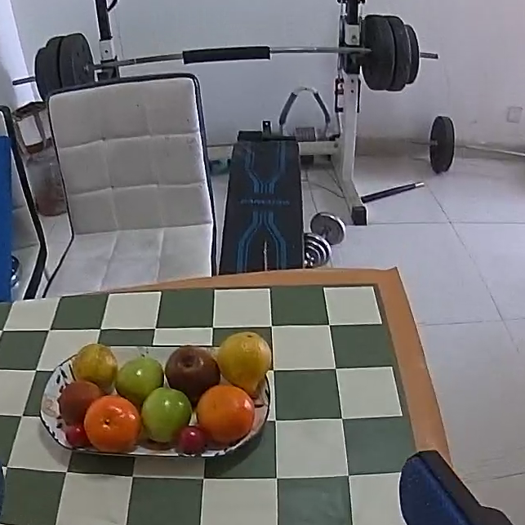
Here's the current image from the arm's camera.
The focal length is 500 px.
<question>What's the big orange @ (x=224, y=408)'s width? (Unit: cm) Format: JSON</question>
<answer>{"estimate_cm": 6.2}</answer>
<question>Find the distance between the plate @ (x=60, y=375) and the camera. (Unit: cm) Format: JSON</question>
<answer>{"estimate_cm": 64.0}</answer>
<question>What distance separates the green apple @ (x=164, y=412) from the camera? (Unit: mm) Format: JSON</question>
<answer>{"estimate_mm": 548}</answer>
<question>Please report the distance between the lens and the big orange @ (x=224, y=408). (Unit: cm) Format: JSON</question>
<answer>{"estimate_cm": 54.0}</answer>
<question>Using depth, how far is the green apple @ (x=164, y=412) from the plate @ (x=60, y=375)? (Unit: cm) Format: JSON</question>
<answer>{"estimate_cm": 17.2}</answer>
